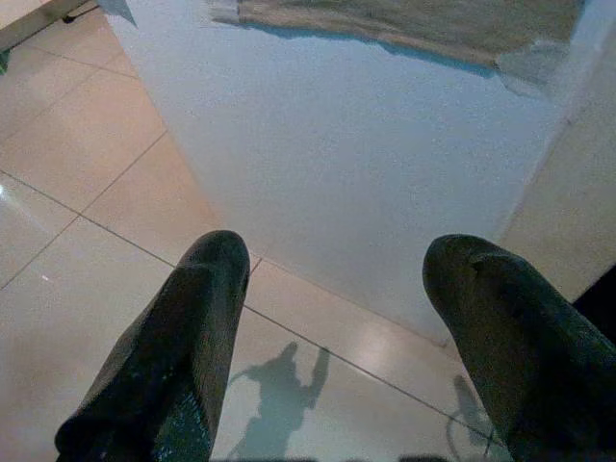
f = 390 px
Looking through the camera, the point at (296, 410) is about 27.7 in away.
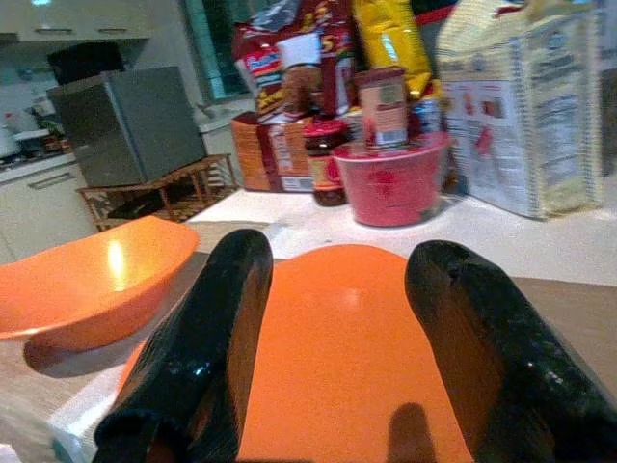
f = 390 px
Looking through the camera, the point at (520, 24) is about 11.9 in away.
